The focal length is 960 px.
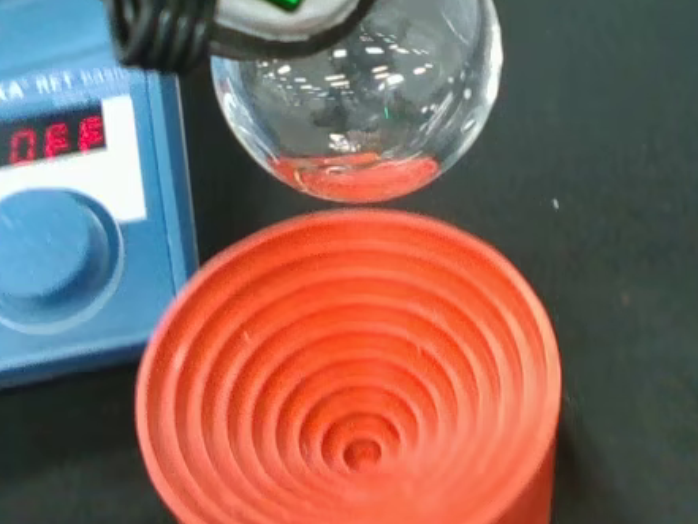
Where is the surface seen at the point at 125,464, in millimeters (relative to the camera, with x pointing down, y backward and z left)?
(57, -276, 63)

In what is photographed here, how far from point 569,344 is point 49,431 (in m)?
0.153

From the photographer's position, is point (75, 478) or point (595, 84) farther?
point (595, 84)

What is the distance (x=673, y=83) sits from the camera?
33.9cm

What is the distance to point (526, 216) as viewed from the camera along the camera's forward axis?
311 millimetres

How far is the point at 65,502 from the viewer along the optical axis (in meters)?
0.271

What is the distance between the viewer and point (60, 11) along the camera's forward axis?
30.8cm

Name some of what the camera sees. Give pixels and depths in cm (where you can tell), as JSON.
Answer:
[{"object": "heater", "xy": [10, 167], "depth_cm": 28.4}, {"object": "clear round-bottom flask", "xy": [366, 97]}, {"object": "red ribbed stand", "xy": [352, 426]}]

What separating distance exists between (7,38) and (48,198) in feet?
0.220

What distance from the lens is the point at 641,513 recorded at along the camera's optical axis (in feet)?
0.834

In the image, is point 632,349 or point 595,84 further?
point 595,84

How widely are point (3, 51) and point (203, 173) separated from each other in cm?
7.3

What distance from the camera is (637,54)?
34.9cm

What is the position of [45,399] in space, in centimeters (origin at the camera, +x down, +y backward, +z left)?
(4.1, -29.0, 9.0)

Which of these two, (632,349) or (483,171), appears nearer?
(632,349)

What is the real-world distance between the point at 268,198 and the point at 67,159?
0.068 m

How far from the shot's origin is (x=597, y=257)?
0.981 ft

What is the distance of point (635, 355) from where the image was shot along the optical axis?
0.914 ft
